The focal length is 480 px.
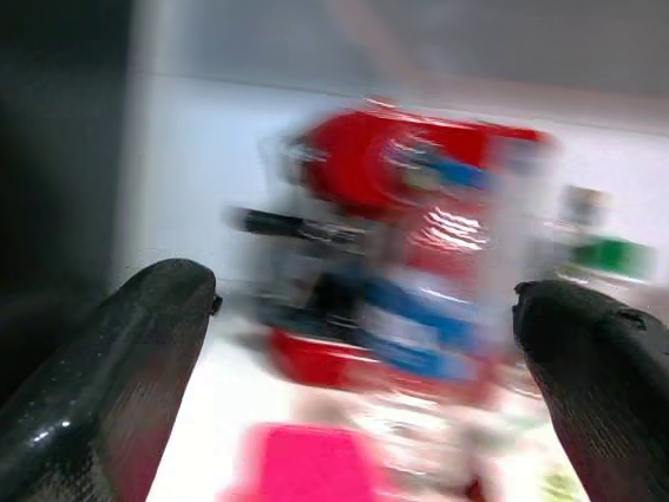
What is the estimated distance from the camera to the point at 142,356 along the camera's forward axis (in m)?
0.066

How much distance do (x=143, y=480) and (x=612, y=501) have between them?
0.232 ft

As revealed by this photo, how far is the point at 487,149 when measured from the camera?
1.424 feet

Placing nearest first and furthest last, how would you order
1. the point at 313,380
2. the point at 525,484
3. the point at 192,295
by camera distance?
the point at 192,295 → the point at 525,484 → the point at 313,380

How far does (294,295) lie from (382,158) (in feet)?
0.565

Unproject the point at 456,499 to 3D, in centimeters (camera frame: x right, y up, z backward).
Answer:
(5.3, -10.9, -21.3)

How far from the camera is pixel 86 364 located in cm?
6.0

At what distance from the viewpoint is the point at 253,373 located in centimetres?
47.9

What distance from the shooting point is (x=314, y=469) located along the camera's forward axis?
0.199m

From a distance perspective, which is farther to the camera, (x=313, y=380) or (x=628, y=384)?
(x=313, y=380)

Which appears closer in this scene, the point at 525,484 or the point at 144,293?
the point at 144,293

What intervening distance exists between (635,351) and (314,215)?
48.7cm

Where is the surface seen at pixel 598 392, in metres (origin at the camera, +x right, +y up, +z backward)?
(0.041, -0.022, -0.075)

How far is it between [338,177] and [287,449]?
0.960 ft

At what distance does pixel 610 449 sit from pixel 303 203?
505 millimetres

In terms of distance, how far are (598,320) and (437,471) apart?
18.7 centimetres

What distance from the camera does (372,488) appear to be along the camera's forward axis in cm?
19.3

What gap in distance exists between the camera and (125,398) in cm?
6.2

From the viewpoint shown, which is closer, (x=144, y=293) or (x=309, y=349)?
(x=144, y=293)

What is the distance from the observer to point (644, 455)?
0.216 ft

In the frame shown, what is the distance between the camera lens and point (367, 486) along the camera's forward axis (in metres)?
0.194

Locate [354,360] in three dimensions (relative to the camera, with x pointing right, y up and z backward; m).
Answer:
(0.019, -0.104, -0.456)

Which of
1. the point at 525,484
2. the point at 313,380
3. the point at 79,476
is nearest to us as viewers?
the point at 79,476
